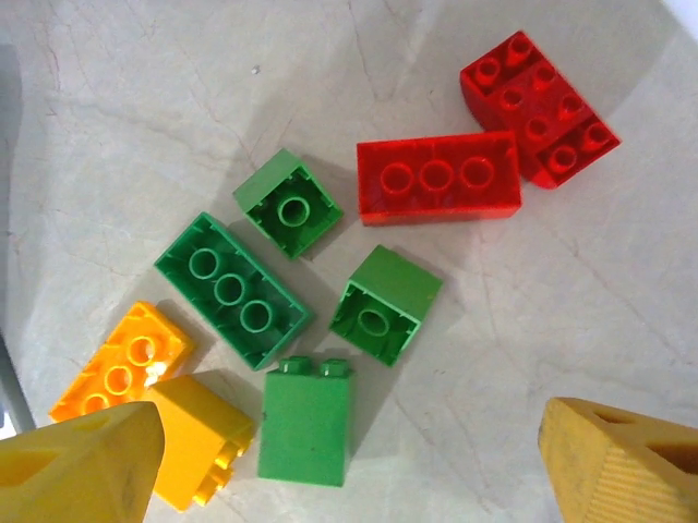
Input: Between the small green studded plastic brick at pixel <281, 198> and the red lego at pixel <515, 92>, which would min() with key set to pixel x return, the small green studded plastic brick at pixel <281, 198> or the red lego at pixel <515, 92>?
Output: the small green studded plastic brick
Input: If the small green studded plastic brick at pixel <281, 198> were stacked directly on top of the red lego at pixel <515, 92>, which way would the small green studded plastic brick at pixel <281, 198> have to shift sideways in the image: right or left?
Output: right
